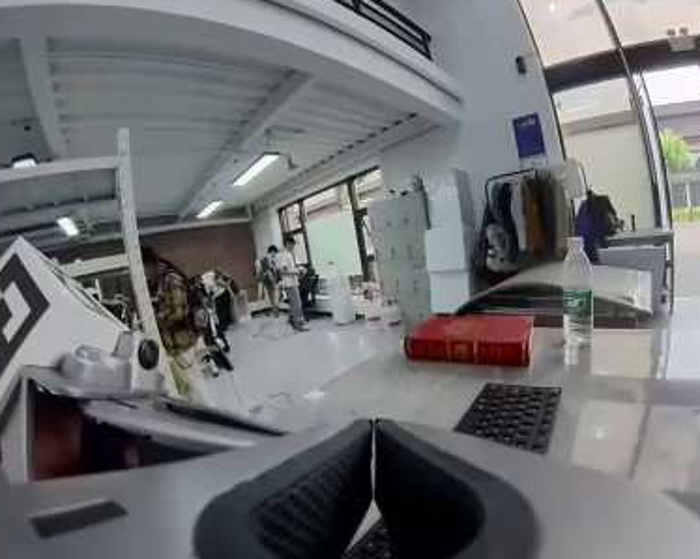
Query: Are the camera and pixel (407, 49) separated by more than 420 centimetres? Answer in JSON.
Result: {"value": false}
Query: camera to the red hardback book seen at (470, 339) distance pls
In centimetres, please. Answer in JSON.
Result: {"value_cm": 54.8}
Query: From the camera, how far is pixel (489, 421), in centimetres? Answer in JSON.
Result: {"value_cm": 33.4}
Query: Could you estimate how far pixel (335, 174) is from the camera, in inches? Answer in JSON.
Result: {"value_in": 191.4}
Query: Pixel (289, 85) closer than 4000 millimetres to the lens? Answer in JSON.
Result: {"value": true}
